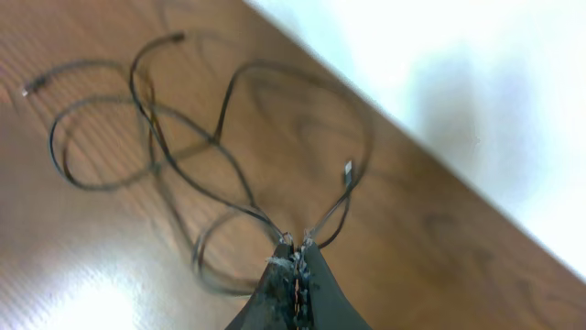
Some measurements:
Operator: Depth to the surface at (406, 300), please. (Unit: m) Format: JSON
Robot: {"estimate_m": 0.407}
Operator: Next: the surface at (457, 38) or the surface at (577, 230), which is closer to the camera? Format: JSON
Robot: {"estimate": "surface at (457, 38)"}
Operator: Does the surface at (16, 49) lie beyond 0.99 m of the camera? Format: JSON
Robot: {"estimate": false}
Operator: Q: distance between the surface at (406, 300) and the surface at (457, 38)? (Unit: m) Format: JSON
Robot: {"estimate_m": 0.333}
Operator: How far into the scene is the surface at (450, 244), counting from the camera? (Unit: m) Format: JSON
Robot: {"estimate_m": 0.434}
Operator: Distance from camera to the surface at (507, 277): does it exceed 0.8 m? Format: JSON
Robot: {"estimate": false}
